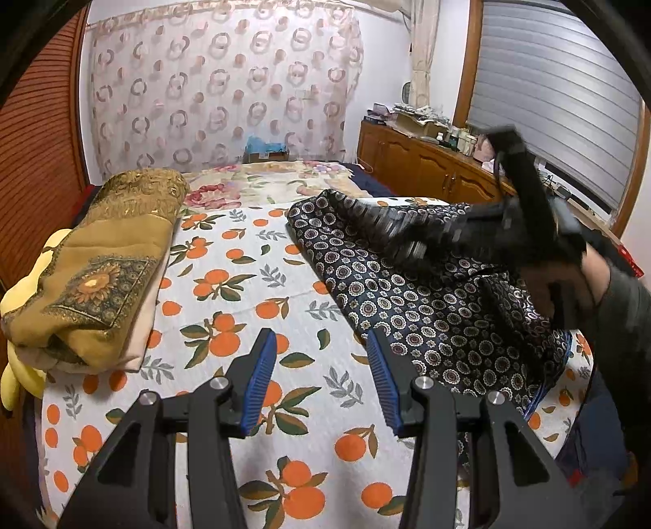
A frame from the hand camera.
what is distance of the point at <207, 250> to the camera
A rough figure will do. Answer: About 28 centimeters
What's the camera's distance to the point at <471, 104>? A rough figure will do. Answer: About 140 centimeters
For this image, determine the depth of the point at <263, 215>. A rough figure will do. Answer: About 35 centimeters
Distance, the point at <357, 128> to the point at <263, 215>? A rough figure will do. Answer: About 215 centimeters
